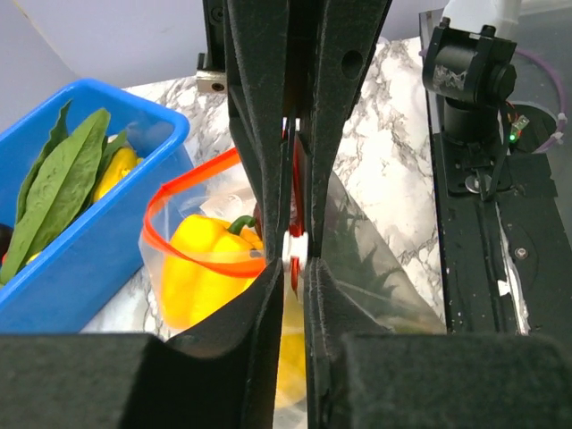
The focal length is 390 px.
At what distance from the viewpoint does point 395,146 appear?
0.518 meters

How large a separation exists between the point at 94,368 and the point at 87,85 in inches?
26.68

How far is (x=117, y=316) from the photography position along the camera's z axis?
489 millimetres

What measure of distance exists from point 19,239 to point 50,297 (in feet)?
0.423

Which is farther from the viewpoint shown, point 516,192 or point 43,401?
point 516,192

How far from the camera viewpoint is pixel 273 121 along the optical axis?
0.137 metres

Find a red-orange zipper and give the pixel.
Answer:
(200, 169)

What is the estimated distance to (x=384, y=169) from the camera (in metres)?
0.499

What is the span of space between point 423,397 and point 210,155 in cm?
61.9

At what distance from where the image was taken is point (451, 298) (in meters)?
0.373

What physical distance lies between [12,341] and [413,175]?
48.3 centimetres

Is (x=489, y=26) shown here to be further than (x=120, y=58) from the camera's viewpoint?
No

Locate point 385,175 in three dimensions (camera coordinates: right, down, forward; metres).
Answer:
(0.129, -0.050, 0.492)

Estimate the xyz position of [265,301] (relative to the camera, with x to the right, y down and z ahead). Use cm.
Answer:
(-0.5, 2.2, 10.0)

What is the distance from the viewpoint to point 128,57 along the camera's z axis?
84.0 cm

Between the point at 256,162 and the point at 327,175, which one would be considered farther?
the point at 256,162

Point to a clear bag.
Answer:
(371, 259)

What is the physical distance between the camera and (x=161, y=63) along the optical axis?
2.741 feet

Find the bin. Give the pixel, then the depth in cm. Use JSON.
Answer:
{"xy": [83, 269], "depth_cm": 44.9}

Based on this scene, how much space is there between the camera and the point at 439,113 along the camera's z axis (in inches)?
20.33
